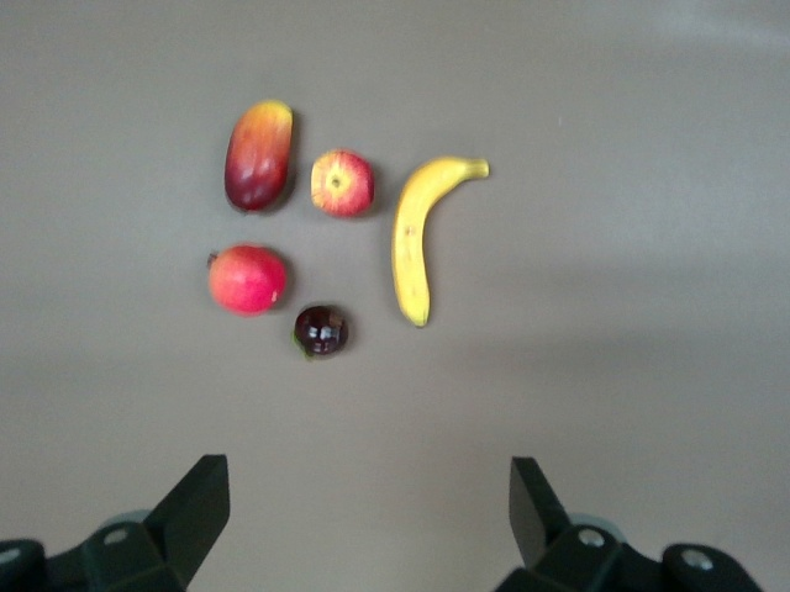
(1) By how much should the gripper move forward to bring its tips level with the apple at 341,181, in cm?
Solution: 33.5 centimetres forward.
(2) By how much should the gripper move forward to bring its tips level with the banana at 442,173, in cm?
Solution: 35.9 centimetres forward.
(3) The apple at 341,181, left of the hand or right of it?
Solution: That's left.
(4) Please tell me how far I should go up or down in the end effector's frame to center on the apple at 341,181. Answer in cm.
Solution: It's 15.4 centimetres up in the gripper's frame.
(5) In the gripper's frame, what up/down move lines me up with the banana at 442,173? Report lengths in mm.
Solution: It's 167 millimetres up in the gripper's frame.
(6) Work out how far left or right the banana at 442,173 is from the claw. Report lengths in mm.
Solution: Roughly 56 millimetres to the right.
